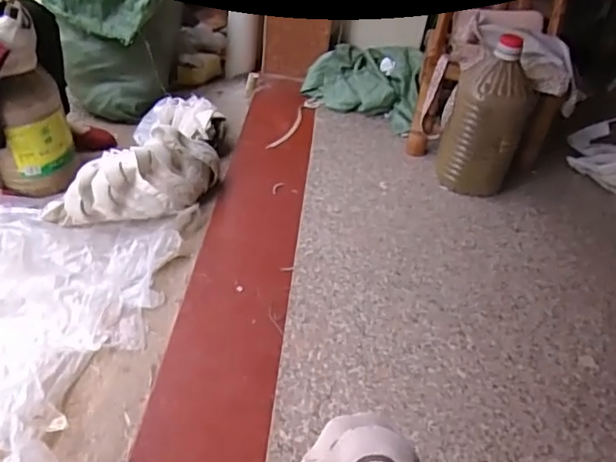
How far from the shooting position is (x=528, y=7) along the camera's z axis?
178.1cm

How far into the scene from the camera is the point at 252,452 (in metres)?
0.956

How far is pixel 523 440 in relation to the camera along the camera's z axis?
3.350ft

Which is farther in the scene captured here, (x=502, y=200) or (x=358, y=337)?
(x=502, y=200)

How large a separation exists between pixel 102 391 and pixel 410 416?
54.8 cm

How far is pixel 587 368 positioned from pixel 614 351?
0.090 metres

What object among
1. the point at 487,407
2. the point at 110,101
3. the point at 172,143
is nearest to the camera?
the point at 487,407

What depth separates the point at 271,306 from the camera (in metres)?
1.205

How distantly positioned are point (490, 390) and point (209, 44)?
1607mm

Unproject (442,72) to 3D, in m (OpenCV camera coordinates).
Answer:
(0.368, -0.434, 1.593)

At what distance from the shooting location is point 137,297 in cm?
118.8

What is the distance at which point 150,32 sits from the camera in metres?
1.763

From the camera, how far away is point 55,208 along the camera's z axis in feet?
4.526

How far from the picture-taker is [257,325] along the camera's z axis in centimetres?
116.4

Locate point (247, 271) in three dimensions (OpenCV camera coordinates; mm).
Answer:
(-131, 88, 1273)

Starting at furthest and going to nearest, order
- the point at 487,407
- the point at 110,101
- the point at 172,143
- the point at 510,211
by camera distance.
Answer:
the point at 110,101, the point at 510,211, the point at 172,143, the point at 487,407

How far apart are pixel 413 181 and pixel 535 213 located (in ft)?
1.103

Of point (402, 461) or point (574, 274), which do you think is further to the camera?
point (574, 274)

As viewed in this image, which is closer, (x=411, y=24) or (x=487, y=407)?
(x=487, y=407)

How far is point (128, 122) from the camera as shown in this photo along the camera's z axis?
1810 mm

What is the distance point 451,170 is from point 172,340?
89.7 cm

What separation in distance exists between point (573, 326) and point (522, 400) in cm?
25.6

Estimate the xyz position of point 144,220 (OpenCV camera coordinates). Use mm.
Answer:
(-384, -24, 1379)
